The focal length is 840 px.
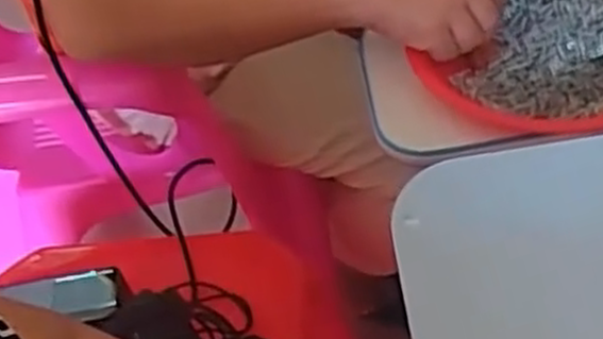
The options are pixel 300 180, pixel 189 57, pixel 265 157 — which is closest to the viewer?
pixel 189 57

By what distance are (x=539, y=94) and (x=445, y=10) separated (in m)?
0.098

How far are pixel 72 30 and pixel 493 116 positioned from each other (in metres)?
0.353

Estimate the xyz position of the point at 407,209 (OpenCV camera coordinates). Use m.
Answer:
(0.065, 0.025, 0.509)

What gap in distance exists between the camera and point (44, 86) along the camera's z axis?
0.820 m

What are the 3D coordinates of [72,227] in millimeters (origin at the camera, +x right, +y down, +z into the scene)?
(-278, 74, 1083)

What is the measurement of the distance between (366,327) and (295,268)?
17.80 inches

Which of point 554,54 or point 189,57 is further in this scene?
point 189,57

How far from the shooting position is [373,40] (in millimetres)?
725

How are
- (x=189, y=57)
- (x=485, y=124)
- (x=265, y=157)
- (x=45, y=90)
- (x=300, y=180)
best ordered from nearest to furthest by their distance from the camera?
1. (x=485, y=124)
2. (x=189, y=57)
3. (x=45, y=90)
4. (x=265, y=157)
5. (x=300, y=180)

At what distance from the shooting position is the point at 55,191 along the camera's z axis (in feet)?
3.485

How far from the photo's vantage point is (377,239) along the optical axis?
42.92 inches

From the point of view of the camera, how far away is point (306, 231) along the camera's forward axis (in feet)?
3.623

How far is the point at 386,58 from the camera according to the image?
0.728 meters

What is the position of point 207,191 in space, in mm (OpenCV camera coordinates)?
(-108, 27, 1018)

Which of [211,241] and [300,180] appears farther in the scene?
[300,180]

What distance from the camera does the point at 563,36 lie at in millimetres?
657

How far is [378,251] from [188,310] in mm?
390

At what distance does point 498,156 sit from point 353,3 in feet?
0.635

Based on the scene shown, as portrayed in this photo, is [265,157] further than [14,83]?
Yes

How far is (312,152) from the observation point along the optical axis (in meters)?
0.918

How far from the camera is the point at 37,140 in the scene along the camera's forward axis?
1101 millimetres
